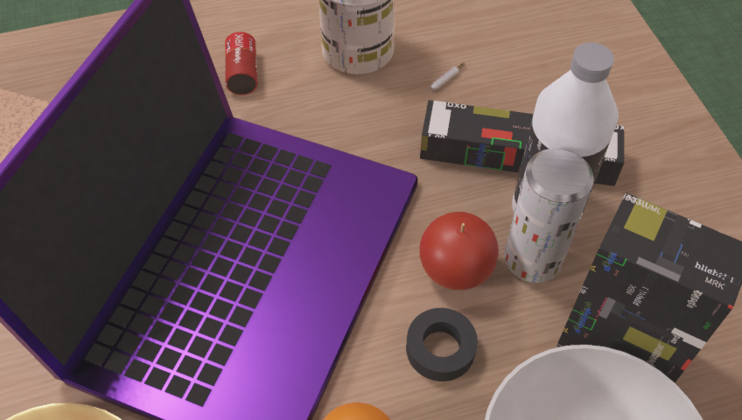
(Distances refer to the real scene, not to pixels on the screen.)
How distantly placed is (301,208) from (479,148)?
0.589 feet

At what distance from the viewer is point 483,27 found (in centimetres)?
92.7

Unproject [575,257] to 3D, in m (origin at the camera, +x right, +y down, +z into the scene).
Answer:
(0.188, 0.044, 0.756)

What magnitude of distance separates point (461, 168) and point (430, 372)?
22.6 cm

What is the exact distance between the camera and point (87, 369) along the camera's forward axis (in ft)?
2.234

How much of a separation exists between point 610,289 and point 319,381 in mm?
243

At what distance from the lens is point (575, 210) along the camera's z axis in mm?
647

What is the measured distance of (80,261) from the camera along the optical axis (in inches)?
26.08

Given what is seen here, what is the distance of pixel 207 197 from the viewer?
780mm

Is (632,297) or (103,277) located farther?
(103,277)

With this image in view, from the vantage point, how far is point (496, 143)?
78.3cm

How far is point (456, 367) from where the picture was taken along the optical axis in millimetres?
674

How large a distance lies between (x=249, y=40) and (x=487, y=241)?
35.4cm

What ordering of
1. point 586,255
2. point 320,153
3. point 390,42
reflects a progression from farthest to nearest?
point 390,42 > point 320,153 > point 586,255

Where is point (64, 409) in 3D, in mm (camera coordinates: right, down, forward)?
(-245, 159, 658)

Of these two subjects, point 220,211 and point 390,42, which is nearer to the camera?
point 220,211

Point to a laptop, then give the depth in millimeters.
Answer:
(185,236), 753 millimeters

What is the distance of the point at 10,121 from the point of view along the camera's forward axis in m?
0.734
